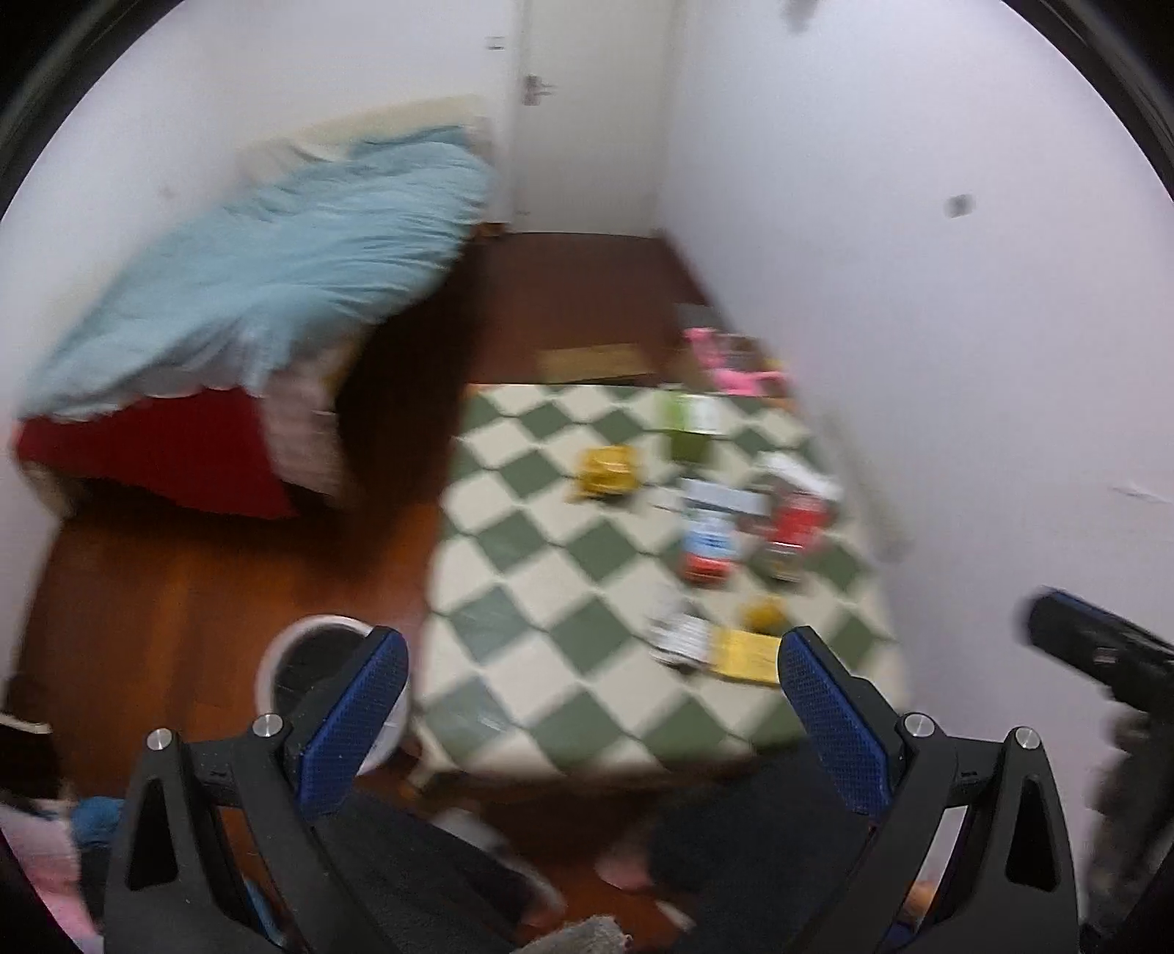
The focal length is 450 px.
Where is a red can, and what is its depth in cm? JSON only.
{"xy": [797, 525], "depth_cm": 49.1}
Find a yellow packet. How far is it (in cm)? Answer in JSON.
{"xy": [749, 657], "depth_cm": 43.5}
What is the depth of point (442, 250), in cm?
107.6
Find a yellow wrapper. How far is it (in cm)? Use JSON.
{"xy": [610, 470], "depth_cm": 54.4}
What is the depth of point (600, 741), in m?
0.385
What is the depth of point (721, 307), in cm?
163.5
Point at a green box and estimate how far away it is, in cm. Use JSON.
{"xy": [694, 426], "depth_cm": 58.3}
